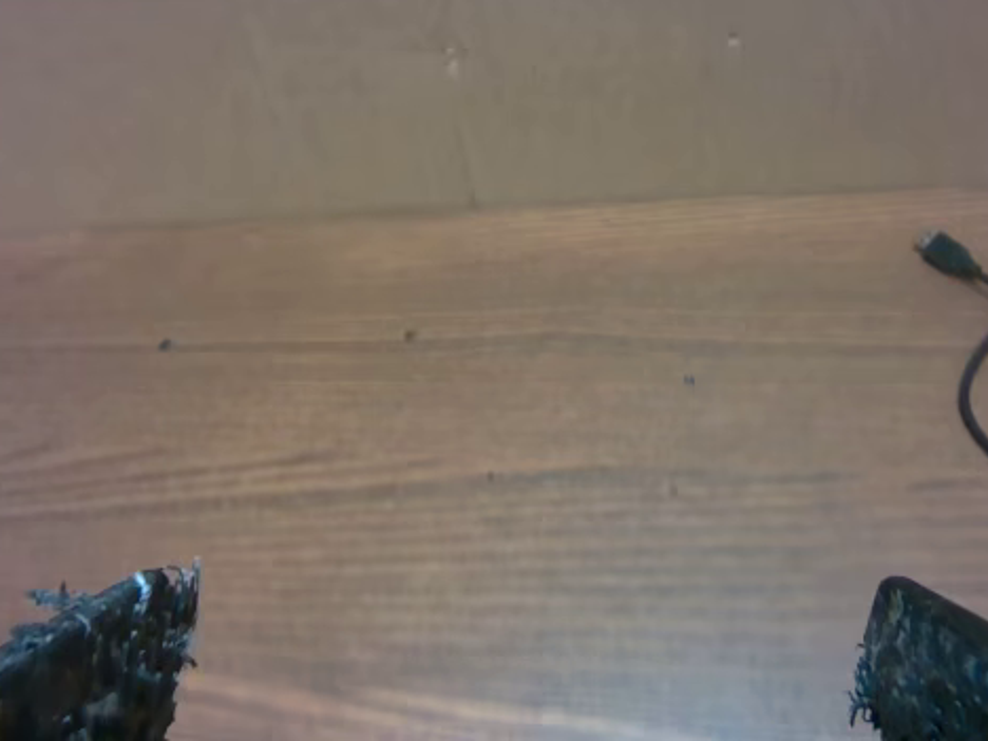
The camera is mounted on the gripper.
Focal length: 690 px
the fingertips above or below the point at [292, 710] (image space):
above
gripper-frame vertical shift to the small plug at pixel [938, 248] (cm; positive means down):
4
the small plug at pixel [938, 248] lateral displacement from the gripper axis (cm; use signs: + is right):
24
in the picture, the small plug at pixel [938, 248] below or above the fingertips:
above
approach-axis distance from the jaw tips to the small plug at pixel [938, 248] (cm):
34
